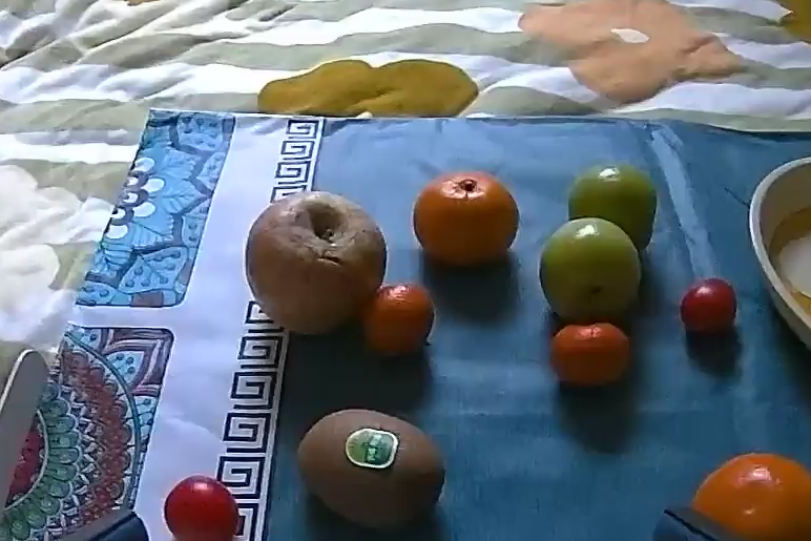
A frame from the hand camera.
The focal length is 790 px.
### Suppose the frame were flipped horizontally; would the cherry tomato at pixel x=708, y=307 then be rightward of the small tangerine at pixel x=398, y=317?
no

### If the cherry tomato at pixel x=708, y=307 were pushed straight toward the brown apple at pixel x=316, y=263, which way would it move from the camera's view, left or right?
left

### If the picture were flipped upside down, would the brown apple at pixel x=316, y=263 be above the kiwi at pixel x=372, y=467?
no

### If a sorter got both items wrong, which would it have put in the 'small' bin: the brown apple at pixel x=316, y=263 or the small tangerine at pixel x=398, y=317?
the brown apple

